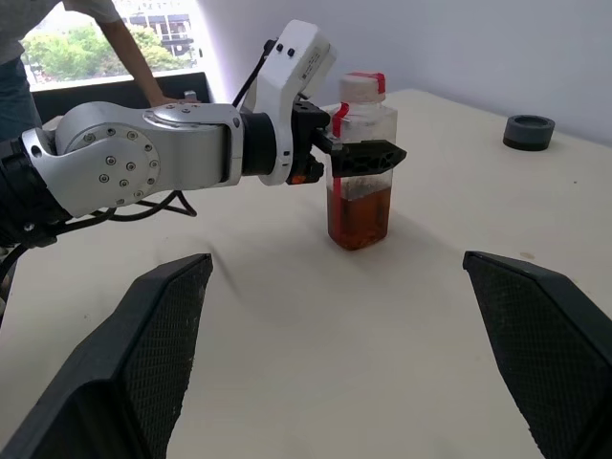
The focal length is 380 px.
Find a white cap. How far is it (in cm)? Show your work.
Location: (360, 86)
Edge pixels: (339, 87), (384, 87)
Size in the image = 384 − 339 = 45 px
Real size ≈ 3.6 cm
Distance = focal length × real size ÷ size in the image = 380 × 3.6 ÷ 45 = 30.4 cm
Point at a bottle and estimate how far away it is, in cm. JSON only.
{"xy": [358, 200], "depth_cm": 33.8}
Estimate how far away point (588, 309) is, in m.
0.067
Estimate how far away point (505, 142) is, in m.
0.584
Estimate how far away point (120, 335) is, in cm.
6.2
